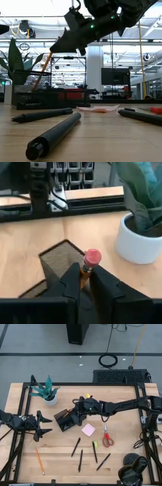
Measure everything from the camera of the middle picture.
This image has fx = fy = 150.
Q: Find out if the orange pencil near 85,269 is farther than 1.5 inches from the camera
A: Yes.
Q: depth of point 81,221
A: Around 17.1 inches.
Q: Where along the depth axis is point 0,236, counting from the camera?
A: Around 15.0 inches.
